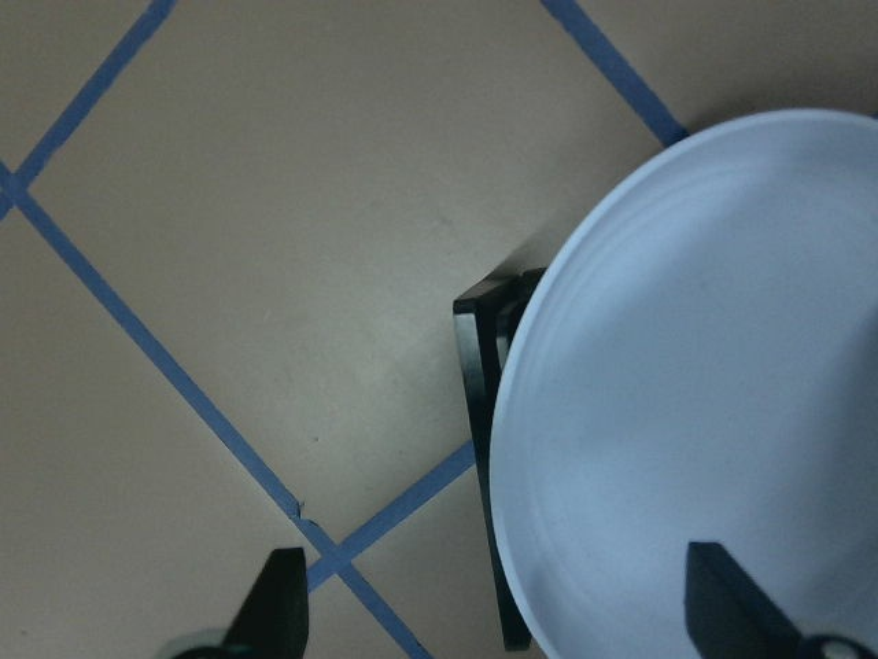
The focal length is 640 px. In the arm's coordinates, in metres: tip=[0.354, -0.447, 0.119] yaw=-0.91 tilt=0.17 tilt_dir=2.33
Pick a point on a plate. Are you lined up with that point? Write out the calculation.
Plate: pixel (687, 397)
Where the gripper would land: (501, 514)
Offset right in the picture ≈ 0.061 m
Offset up in the picture ≈ 0.023 m
Picture right, in the arm's axes = (cos(yaw), sin(yaw)) = (cos(-0.91), sin(-0.91)) = (0.614, -0.790)
Picture up, in the arm's axes = (-sin(yaw), cos(yaw)) = (0.790, 0.614)
Move = offset right × picture right + offset up × picture up = 0.061 × (0.614, -0.790) + 0.023 × (0.790, 0.614) = (0.056, -0.034) m
Goal = tip + move = (0.354, -0.447) + (0.056, -0.034) = (0.410, -0.481) m
Distance to move = √(0.056² + (-0.034)²) = 0.066 m
Lined up (within 0.02 m)? 0.066 ≥ 0.02, so no
